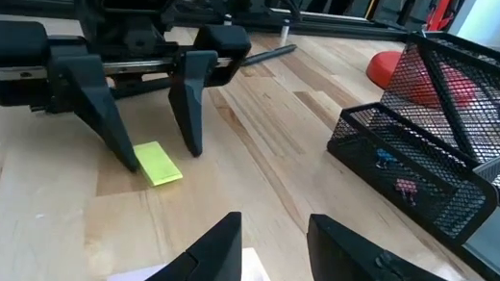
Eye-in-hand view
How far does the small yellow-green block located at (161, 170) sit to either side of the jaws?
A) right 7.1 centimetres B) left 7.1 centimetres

B) left 7.1 centimetres

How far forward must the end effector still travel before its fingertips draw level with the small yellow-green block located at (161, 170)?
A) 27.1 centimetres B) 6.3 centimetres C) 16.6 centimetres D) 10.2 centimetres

D) 10.2 centimetres

